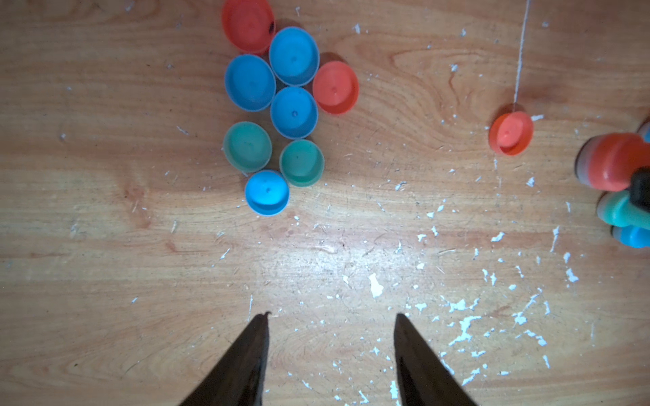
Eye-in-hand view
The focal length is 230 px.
What's the grasp width for the small red cap @ (511, 131)?
Answer: 2.9 cm
From this vantage point, how far off is the small red cap @ (511, 131)?
Answer: 15.4 cm
